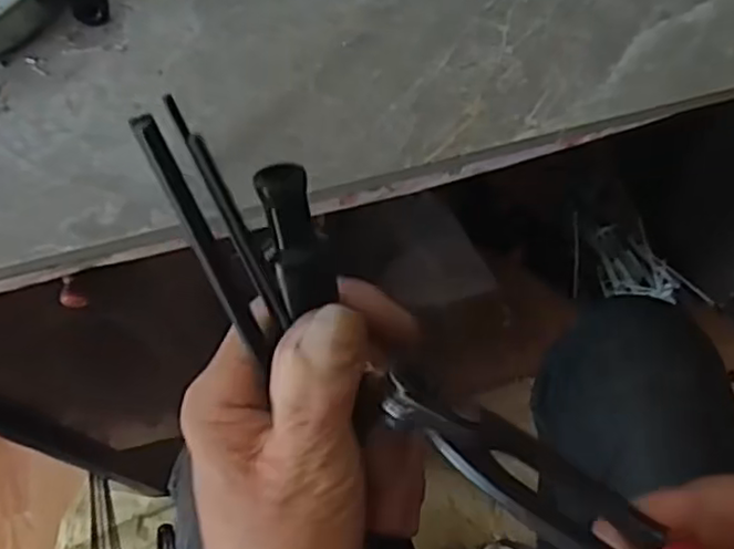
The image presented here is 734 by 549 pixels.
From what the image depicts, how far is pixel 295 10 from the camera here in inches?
16.58

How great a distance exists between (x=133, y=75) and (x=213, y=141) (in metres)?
0.064

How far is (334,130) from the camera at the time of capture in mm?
381

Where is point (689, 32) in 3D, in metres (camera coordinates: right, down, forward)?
(0.177, -0.131, 0.390)

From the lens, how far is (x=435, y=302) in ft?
3.762

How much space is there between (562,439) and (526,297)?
2.279ft

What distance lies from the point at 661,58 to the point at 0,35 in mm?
353

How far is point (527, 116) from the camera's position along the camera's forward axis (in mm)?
375

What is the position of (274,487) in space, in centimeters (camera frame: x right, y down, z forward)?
(-2.6, 6.2, 20.8)

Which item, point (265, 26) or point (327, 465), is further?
point (265, 26)

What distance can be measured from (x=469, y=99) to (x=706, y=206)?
0.722 metres

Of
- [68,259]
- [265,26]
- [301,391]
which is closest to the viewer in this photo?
[301,391]

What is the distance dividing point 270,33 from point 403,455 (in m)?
0.268

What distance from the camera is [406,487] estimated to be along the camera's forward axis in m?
0.240

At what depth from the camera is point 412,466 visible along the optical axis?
0.790ft

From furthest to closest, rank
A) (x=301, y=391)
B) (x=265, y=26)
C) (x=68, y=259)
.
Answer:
(x=265, y=26)
(x=68, y=259)
(x=301, y=391)

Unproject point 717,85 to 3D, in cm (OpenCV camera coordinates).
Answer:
(18.6, -9.9, 37.3)

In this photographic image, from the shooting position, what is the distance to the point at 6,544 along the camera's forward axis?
1123 millimetres

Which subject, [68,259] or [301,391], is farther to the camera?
[68,259]

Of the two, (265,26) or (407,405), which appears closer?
(407,405)

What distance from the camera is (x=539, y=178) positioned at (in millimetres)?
1188

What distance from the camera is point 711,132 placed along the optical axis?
935 mm

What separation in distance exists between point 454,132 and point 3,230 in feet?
0.742
